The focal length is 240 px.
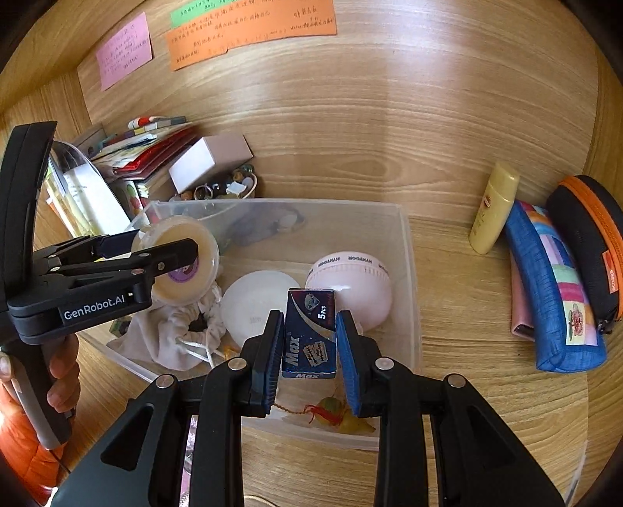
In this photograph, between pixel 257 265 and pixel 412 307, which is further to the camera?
pixel 257 265

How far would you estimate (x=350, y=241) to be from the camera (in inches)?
7.99

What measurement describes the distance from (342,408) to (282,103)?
281 millimetres

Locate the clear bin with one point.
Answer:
(409,249)

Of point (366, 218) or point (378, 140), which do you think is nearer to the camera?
point (366, 218)

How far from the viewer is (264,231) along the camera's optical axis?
0.721ft

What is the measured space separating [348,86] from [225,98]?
5.61 inches

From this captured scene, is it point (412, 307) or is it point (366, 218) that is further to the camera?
point (366, 218)

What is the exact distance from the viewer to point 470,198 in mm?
230

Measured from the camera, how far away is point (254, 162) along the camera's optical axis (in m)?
0.281

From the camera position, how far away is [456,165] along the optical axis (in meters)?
0.211

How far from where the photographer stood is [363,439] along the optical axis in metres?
0.074

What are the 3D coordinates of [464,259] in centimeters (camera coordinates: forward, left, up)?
(22.1, -16.9, 0.0)

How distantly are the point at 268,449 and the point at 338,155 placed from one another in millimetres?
281

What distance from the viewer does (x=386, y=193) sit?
0.866 feet

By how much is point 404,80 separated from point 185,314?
27.5 cm

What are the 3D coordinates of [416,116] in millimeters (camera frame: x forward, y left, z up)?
(191, -107, 142)

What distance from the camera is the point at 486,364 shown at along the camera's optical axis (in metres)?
0.144
